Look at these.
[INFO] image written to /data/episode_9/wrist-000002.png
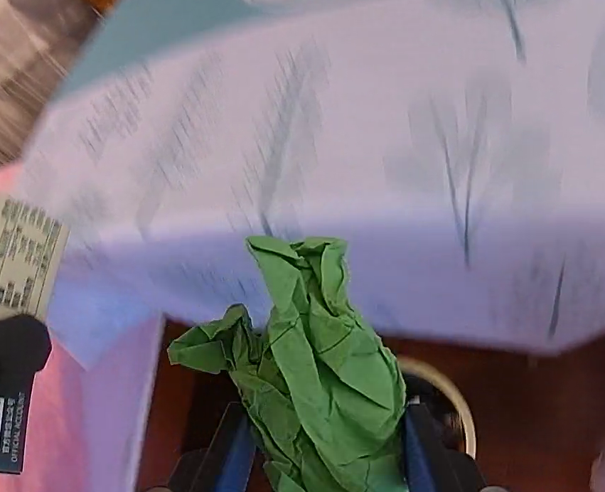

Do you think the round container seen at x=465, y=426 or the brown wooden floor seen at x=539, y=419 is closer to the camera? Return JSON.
{"result": "round container"}
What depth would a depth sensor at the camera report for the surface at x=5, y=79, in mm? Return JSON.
{"result_mm": 1197}
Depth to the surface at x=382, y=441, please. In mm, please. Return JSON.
{"result_mm": 102}
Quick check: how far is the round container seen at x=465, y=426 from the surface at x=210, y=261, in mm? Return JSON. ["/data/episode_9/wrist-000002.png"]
{"result_mm": 435}
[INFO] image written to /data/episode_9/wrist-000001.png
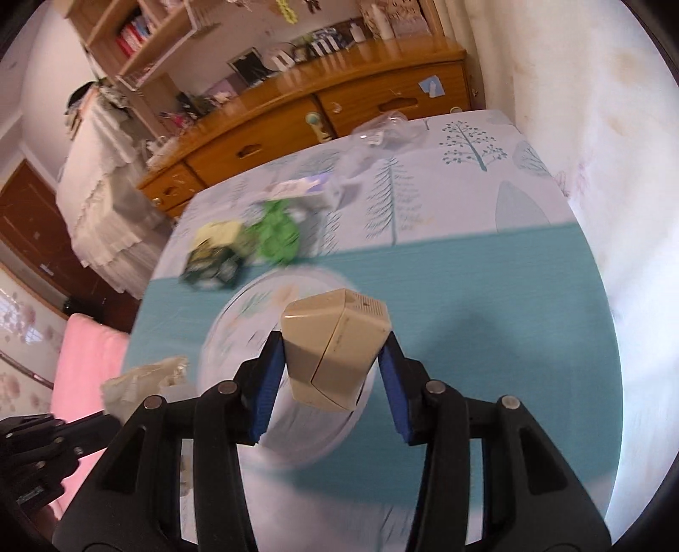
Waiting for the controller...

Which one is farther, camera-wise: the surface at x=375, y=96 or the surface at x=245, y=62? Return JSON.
{"result": "surface at x=245, y=62"}
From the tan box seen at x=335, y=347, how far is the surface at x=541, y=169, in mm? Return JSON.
{"result_mm": 310}
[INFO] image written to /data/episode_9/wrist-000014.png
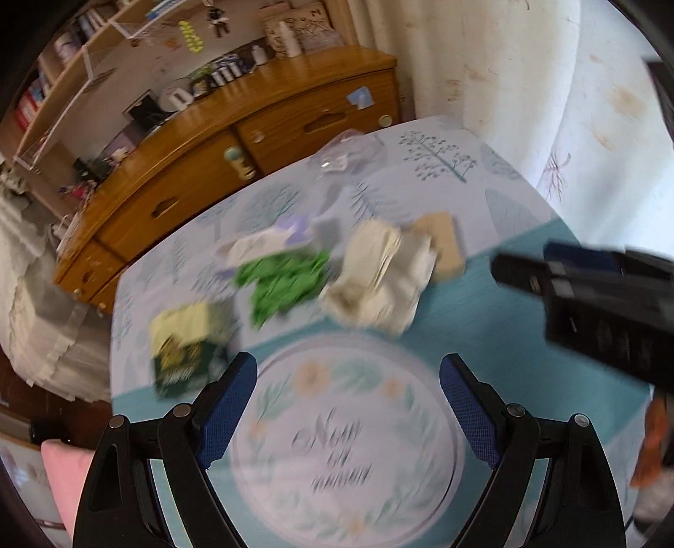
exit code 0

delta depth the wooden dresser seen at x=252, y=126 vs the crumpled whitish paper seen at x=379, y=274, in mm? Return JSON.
{"result_mm": 242}
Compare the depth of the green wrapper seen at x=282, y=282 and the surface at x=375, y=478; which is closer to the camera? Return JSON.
{"result": "surface at x=375, y=478"}
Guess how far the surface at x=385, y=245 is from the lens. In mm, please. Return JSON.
{"result_mm": 175}
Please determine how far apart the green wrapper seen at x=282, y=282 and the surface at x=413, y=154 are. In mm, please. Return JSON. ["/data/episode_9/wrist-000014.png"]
{"result_mm": 239}
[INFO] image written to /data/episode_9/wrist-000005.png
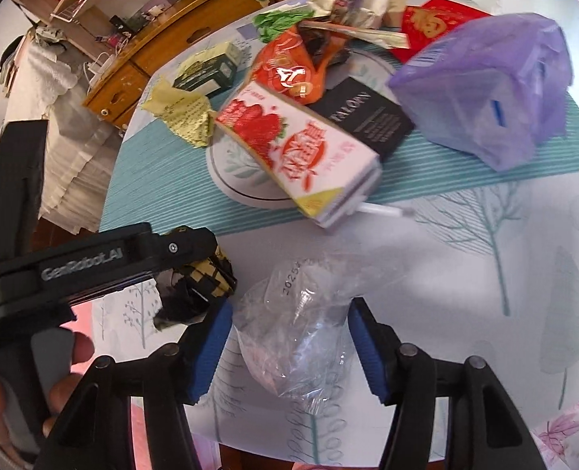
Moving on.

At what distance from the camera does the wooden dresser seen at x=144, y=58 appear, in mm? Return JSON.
{"result_mm": 550}
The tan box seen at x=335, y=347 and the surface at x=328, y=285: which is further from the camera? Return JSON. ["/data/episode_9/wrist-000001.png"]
{"result": "surface at x=328, y=285"}
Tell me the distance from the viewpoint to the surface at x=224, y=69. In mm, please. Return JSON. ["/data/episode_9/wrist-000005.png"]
{"result_mm": 252}
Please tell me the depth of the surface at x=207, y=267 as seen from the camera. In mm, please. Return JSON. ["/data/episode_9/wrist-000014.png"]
{"result_mm": 307}
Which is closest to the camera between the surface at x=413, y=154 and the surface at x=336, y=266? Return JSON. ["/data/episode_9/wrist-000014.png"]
{"result": "surface at x=336, y=266"}
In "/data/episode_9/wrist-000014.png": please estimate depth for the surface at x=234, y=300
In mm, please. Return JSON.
{"result_mm": 272}
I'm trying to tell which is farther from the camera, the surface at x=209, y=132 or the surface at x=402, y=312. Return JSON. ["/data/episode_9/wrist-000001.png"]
{"result": "surface at x=209, y=132"}
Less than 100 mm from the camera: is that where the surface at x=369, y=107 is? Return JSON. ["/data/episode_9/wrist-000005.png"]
{"result": false}
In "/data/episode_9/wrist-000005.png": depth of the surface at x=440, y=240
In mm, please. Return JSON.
{"result_mm": 135}
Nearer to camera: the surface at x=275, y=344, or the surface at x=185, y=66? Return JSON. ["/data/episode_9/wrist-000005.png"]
{"result": "surface at x=275, y=344"}
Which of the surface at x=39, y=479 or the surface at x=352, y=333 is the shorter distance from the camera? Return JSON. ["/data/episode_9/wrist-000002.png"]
{"result": "surface at x=352, y=333"}
